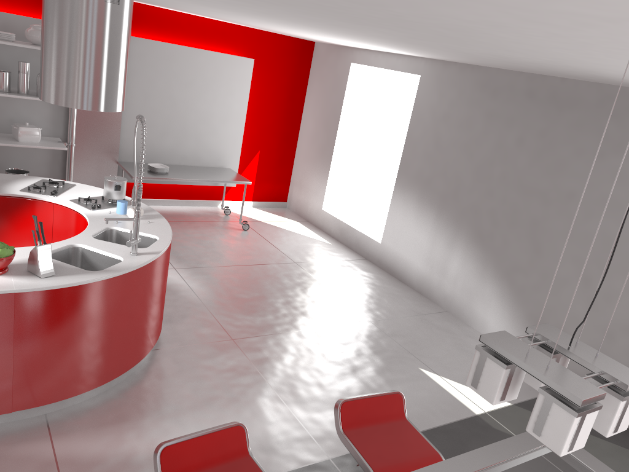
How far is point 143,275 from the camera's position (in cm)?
361

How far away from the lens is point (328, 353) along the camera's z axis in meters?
4.69

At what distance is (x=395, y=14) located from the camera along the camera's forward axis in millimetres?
2538

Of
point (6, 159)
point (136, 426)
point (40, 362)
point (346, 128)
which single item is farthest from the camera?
point (346, 128)

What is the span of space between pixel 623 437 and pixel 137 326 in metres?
3.81

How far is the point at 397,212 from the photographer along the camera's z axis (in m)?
6.69

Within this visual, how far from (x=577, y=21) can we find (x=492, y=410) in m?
3.34

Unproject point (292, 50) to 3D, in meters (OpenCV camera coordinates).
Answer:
(-0.32, -2.72, 8.00)

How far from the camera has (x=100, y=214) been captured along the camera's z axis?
170 inches

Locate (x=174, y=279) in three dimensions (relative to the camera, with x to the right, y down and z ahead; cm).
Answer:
(-141, 44, 552)

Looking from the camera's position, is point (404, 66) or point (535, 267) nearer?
point (535, 267)

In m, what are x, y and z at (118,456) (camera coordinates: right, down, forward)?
(-1.12, 1.26, 3.12)

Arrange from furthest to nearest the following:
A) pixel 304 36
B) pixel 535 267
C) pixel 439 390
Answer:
pixel 304 36
pixel 535 267
pixel 439 390

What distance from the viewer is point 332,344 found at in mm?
4841

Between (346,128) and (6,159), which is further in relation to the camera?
(346,128)

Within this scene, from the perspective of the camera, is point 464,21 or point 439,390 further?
point 439,390

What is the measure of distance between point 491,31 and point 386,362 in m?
3.04

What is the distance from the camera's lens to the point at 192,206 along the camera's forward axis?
315 inches

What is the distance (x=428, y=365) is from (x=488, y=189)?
195 centimetres

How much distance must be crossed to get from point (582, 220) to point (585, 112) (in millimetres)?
928

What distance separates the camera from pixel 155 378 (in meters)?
3.88

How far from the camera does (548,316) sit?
5.02 metres

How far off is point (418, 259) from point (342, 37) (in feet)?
8.60
